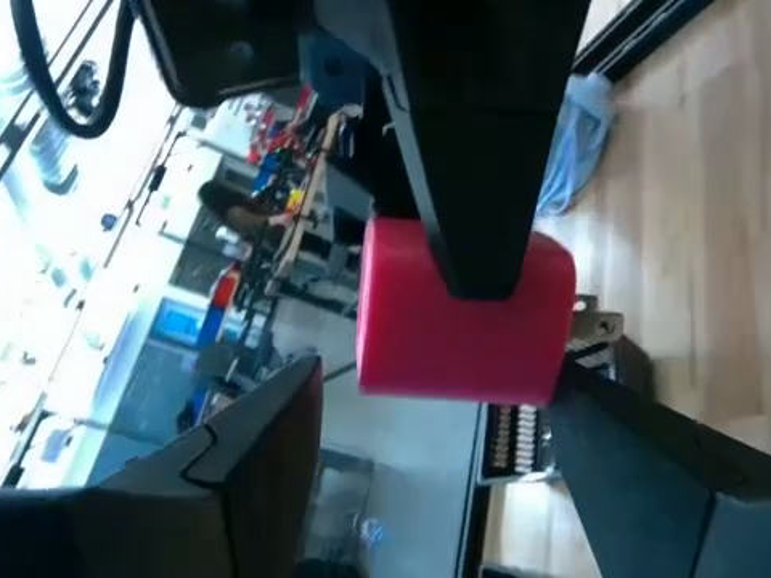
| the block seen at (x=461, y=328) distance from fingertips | 0.8 inches |
